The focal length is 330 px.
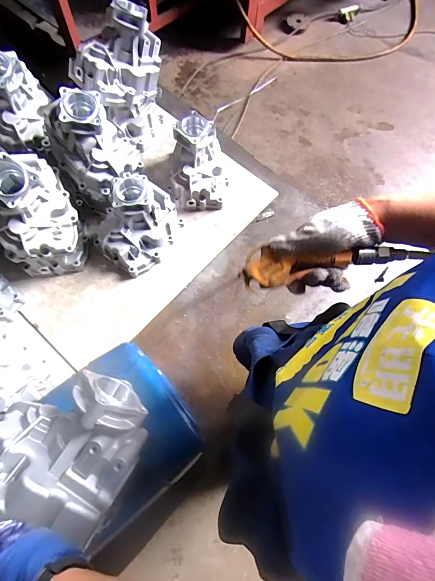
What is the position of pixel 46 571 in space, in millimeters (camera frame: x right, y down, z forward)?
(-172, 283, 335)

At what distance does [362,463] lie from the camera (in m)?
0.16

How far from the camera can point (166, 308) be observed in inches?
36.98

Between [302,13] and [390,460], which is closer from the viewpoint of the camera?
[390,460]

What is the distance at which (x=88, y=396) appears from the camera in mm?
466

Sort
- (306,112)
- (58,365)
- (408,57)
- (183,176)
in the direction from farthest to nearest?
(408,57)
(306,112)
(183,176)
(58,365)

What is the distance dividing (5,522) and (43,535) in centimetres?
5.2

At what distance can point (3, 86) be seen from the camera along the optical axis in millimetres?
786

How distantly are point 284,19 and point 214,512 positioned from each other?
2.48 m

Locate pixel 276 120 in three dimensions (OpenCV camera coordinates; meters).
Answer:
(0.308, -0.882, 1.730)

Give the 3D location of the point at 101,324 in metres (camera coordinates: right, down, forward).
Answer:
(-0.312, 0.093, 0.894)

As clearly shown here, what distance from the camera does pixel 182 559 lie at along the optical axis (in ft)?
3.59

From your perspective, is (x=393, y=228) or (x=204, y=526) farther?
(x=204, y=526)

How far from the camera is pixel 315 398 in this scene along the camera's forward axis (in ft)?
0.70

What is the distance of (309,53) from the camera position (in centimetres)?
190.1

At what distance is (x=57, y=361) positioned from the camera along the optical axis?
0.85 m

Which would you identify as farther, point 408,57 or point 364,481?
point 408,57

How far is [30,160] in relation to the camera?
73.4 cm

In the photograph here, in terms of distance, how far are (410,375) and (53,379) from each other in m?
0.85

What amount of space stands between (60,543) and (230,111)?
1.85m

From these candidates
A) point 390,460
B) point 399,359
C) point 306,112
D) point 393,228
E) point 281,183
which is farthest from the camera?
point 306,112

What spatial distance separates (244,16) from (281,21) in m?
0.36

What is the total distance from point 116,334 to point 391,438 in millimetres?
811
